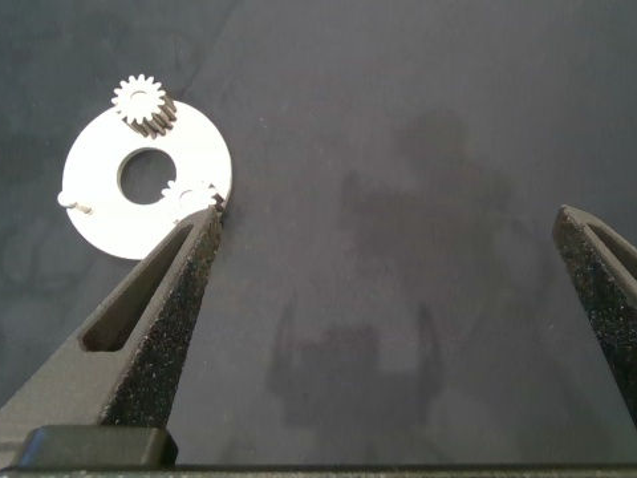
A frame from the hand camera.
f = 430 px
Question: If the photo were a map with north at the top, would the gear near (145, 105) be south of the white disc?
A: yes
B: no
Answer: B

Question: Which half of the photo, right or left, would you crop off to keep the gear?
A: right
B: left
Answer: A

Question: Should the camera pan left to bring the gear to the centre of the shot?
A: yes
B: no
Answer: A

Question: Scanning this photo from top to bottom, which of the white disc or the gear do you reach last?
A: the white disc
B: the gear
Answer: A

